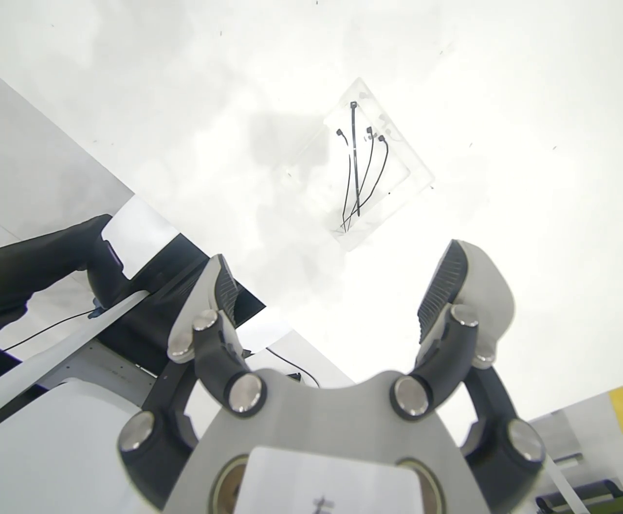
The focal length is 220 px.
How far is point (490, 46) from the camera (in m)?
0.169
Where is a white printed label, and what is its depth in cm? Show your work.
Position in the image: (282, 481)
Edges: (243, 480), (418, 480)
Size in pixels = 418 - 243 = 175 px
True size ~ 3.4 cm
Depth = focal length * true size / size in pixels = 220 * 3.4 / 175 = 4.3 cm
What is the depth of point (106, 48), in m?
0.167
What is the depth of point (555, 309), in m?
0.271
